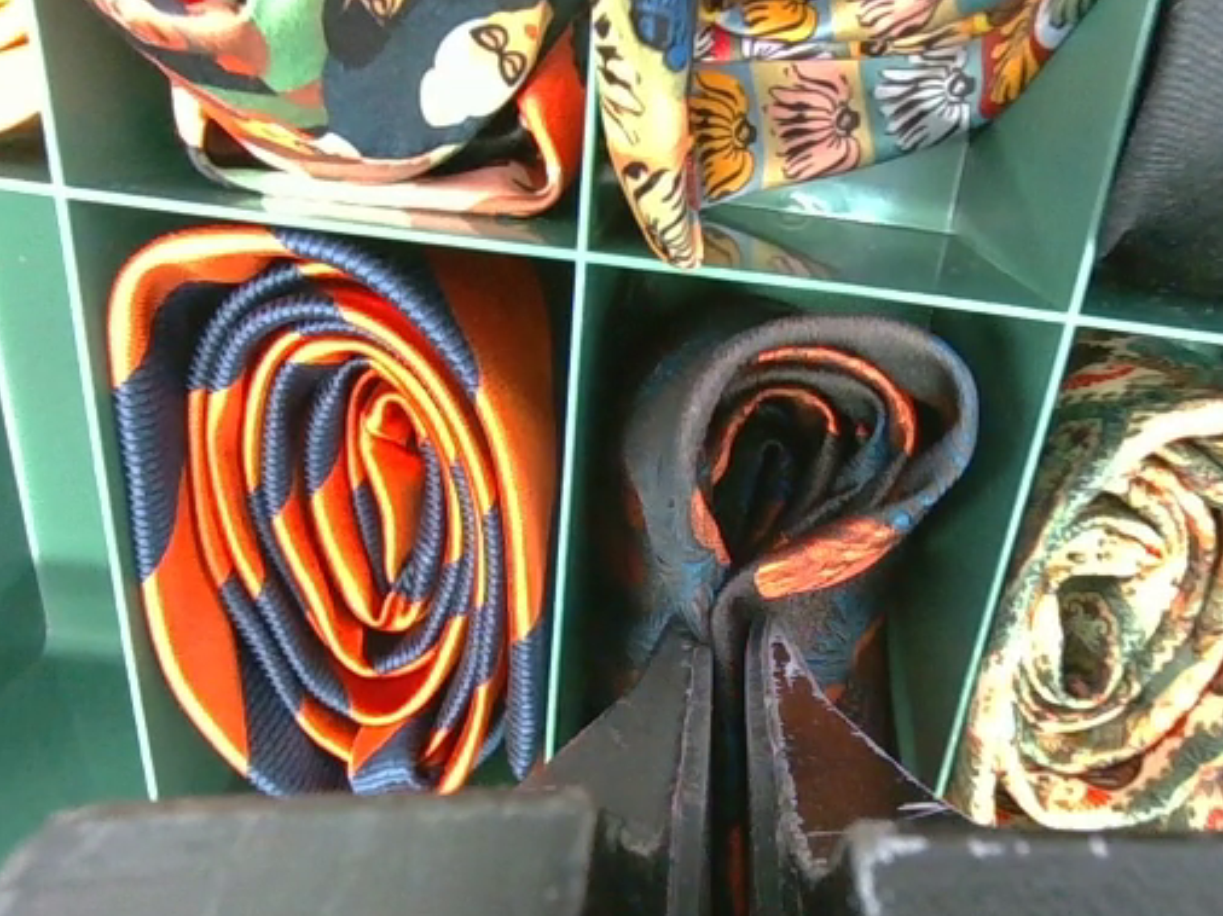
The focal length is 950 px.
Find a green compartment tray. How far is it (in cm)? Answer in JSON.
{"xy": [987, 228], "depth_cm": 15.3}
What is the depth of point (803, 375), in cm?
13.1
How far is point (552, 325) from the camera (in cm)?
13.7
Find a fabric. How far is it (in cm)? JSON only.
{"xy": [337, 409], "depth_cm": 14.1}
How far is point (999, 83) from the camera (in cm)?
13.9
